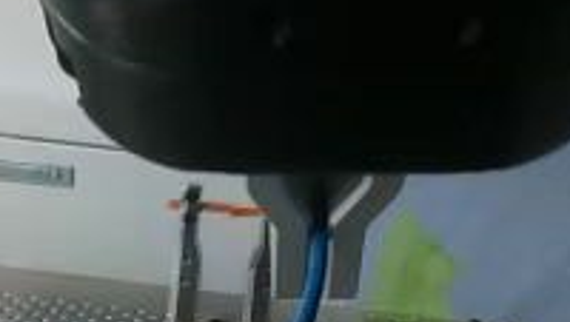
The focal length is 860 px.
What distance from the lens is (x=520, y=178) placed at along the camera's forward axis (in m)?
1.031

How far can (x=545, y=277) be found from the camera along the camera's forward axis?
2.961 ft

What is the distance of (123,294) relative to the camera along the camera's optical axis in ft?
2.143

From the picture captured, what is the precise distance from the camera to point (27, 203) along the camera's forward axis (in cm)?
113.5

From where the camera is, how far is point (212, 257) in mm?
1141

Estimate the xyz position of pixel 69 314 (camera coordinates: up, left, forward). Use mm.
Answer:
(-108, 151, 595)

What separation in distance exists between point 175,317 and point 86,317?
0.347m

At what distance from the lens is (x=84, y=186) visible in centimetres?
113.2

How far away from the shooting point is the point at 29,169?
1129 millimetres

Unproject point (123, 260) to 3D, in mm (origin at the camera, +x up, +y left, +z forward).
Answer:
(-133, 216, 1145)

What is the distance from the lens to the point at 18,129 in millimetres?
1125

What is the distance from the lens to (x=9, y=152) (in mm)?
1125

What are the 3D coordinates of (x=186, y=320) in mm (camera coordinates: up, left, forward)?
(-51, 31, 272)
